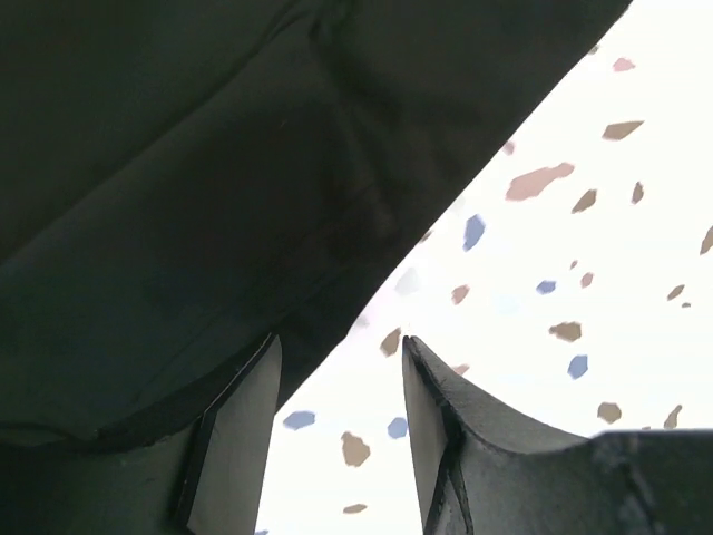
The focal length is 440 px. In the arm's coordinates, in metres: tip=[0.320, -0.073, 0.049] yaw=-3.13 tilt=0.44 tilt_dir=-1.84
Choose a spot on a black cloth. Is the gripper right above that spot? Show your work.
Black cloth: pixel (224, 167)
Where the gripper would land: (332, 297)
Offset right in the picture ~ -0.036 m
Offset up in the picture ~ 0.053 m
Picture right, in the arm's axes = (cos(yaw), sin(yaw)) = (cos(-3.13), sin(-3.13)) = (-1.000, -0.012)
Picture up, in the arm's axes = (-sin(yaw), cos(yaw)) = (0.012, -1.000)
Move = offset right * picture right + offset up * picture up = -0.036 * (-1.000, -0.012) + 0.053 * (0.012, -1.000) = (0.037, -0.053) m
New position = tip + move = (0.320, -0.073) + (0.037, -0.053) = (0.357, -0.126) m
Distance to move = sqrt(0.037**2 + (-0.053)**2) = 0.065 m
Lined up (within 0.02 m)? 0.065 >= 0.02, so no
